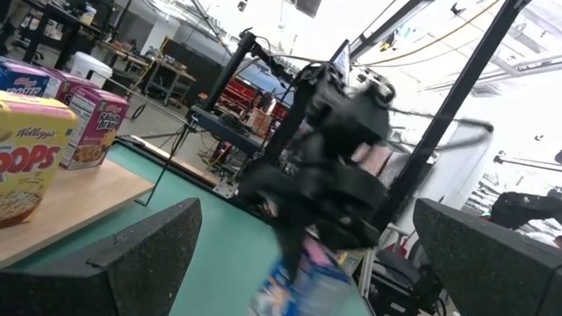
From the fingertips, the distance to the yellow cereal box @ (38, 119) comes to 26.7 centimetres.
To bring the tool in line with the blue cereal box @ (314, 297), nudge it right.
With respect to the gripper tips, the lateral displacement of the pink Raisin Bran box @ (98, 106) is 28.3 centimetres to the left.
The remaining forward travel before the fingers are even with the blue cereal box @ (314, 297) is 12.3 centimetres.
